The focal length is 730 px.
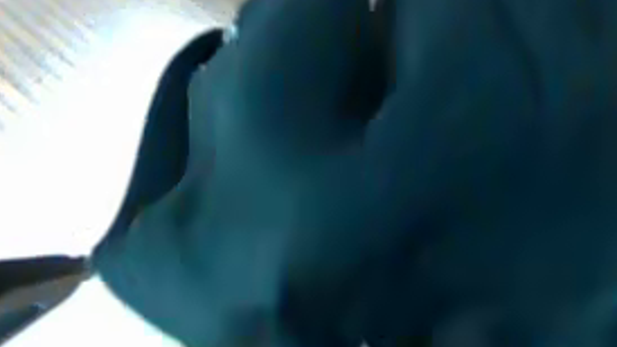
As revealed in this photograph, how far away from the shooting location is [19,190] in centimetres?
34.2

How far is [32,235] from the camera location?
346 mm

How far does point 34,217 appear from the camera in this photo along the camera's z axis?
1.128 feet

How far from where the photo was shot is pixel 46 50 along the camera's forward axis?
32.3 centimetres

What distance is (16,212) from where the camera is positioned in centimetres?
34.5

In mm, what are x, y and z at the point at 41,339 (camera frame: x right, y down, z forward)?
(-123, 76, 359)

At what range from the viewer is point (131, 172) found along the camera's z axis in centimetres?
31.4

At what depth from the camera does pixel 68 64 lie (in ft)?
1.060

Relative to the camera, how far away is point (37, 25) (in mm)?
321

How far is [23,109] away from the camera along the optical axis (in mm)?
332
